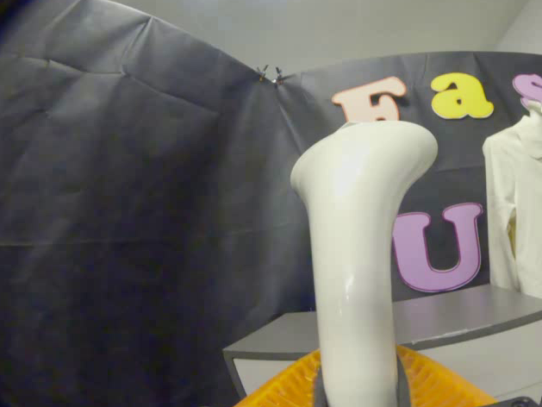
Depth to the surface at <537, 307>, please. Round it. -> About 0.24 meters
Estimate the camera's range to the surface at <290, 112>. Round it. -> About 1.04 meters
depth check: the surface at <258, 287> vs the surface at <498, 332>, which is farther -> The surface at <258, 287>
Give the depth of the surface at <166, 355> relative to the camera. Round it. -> About 0.48 meters
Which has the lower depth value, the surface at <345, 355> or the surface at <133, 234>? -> The surface at <345, 355>
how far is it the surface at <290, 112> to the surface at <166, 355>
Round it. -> About 0.97 meters
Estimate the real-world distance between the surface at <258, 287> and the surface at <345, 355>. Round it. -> About 0.60 meters
